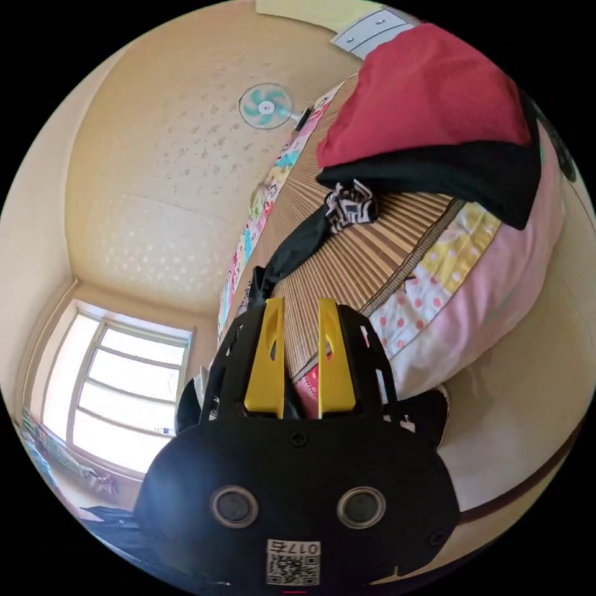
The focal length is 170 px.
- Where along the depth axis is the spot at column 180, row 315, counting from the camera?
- approximately 2.13 m
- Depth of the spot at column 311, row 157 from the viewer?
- approximately 0.54 m
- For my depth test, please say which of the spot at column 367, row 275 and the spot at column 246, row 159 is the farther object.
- the spot at column 246, row 159
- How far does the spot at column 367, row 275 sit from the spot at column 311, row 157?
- approximately 0.63 m
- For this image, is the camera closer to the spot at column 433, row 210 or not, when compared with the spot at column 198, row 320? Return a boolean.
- true
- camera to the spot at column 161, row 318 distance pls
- approximately 1.94 m
